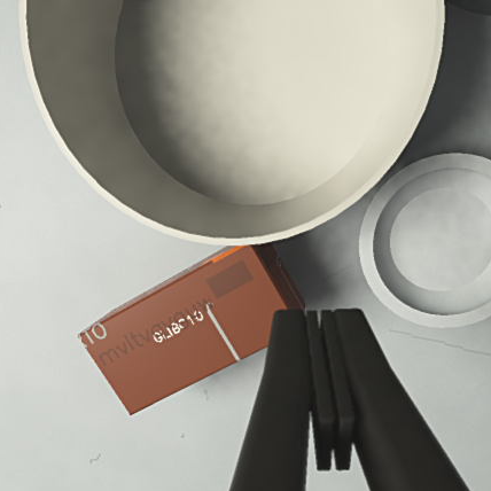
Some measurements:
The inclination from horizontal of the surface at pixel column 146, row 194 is 83°.
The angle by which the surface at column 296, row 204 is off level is 77°.
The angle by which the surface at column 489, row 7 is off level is 90°.
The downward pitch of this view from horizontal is 76°.
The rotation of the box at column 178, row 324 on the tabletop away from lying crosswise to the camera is 30°.
